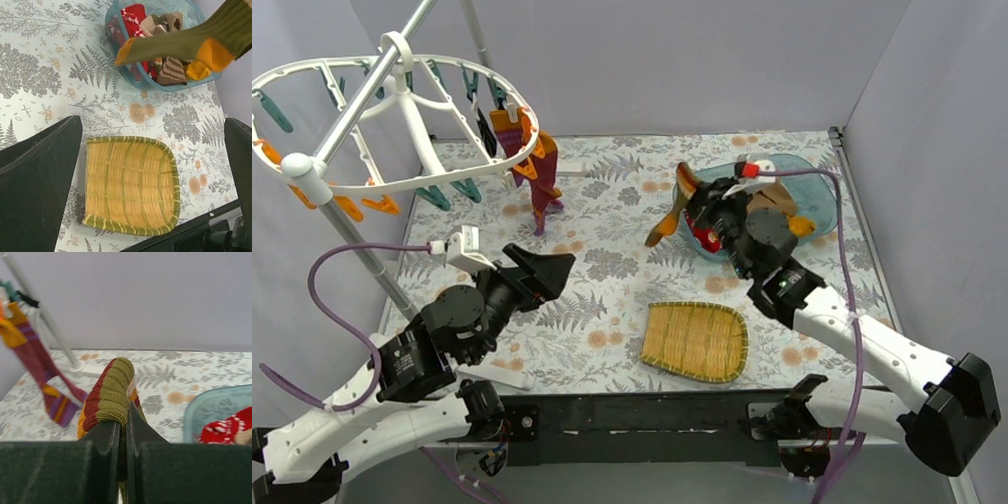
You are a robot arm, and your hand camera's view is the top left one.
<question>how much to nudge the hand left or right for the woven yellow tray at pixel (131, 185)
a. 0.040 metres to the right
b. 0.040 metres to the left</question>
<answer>b.</answer>
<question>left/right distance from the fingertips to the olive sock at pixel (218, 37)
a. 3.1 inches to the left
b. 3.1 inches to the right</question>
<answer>b.</answer>
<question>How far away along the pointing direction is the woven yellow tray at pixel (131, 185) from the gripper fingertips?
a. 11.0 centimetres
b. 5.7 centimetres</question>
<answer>a.</answer>
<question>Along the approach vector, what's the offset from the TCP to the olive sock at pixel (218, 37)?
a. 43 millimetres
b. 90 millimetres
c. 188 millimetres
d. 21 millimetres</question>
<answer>c.</answer>
